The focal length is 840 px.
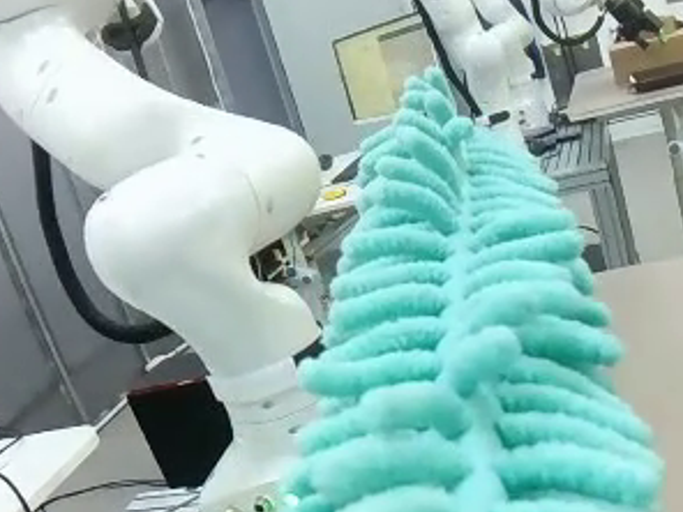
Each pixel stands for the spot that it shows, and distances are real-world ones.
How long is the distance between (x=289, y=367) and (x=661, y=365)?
12.63 inches

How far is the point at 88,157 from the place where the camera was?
0.741 metres

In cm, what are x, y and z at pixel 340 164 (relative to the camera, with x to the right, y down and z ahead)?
(-0.8, -32.6, 295.4)

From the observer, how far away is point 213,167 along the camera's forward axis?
71.1 centimetres

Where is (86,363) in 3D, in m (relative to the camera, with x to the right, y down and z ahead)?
(-1.427, 0.569, 4.450)

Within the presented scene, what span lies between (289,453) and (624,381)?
310mm

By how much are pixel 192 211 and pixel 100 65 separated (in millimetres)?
188

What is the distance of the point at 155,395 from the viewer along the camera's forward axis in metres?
2.373

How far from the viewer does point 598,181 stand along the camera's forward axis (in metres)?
2.037

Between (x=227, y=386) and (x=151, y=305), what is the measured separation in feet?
0.377

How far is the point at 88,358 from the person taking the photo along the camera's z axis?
14.687 feet

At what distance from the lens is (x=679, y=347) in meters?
0.634

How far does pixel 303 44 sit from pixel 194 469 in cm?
406.2

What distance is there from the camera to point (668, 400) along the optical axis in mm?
558

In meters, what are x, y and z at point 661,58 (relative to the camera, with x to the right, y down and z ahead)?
(0.874, -0.568, 2.154)

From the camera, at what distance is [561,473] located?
103mm

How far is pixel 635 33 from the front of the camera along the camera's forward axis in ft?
7.081
